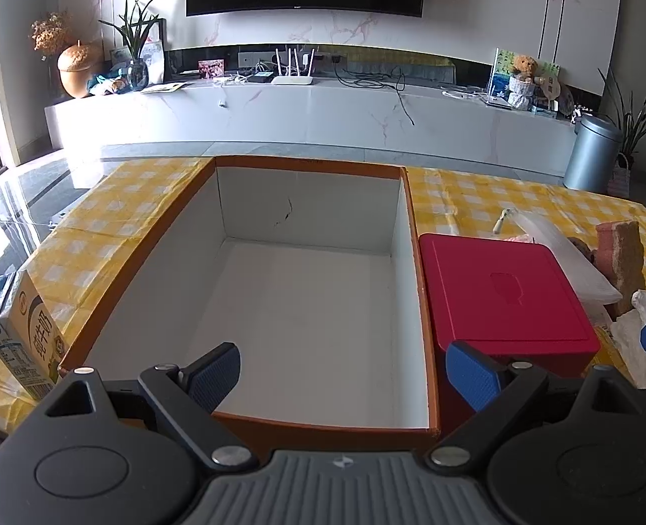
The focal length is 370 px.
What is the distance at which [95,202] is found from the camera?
54.7cm

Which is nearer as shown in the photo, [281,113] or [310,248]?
[310,248]

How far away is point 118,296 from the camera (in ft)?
0.780

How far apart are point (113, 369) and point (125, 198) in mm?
418

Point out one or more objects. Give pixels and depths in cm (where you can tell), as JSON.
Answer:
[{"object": "large orange box", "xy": [168, 229], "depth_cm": 30.9}, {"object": "red lidded box", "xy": [501, 295], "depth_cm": 23.2}, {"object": "milk carton", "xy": [23, 330]}]

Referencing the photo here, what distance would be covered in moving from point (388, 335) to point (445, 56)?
5.994 ft

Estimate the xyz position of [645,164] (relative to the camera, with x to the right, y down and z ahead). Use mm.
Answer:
(2198, -666, 1775)

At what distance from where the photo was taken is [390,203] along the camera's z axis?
1.309 ft

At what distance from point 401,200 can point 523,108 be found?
1731 mm

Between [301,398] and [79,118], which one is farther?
[79,118]

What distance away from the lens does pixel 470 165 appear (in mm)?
1703

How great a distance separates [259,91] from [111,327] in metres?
1.673

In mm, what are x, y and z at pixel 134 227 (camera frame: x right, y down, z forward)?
(-268, -48, 483)

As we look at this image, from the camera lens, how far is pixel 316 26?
1.643m

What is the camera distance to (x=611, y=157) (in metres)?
1.367

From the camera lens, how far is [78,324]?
13.28 inches

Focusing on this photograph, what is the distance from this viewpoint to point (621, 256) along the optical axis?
31.7cm

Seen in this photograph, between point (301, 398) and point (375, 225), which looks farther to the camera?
point (375, 225)
